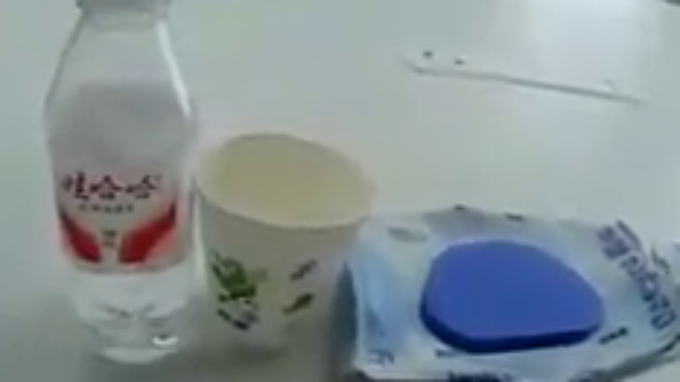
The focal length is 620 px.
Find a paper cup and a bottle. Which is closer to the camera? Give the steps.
Paper cup: pixel (284, 202), depth ~ 26.1 cm
Bottle: pixel (124, 121), depth ~ 18.5 cm
Comparison: 18.5 < 26.1
Answer: bottle
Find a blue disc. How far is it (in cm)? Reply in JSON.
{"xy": [500, 295], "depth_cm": 32.5}
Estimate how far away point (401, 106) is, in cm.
50.0
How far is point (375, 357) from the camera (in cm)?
27.5
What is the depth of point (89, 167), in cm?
18.8
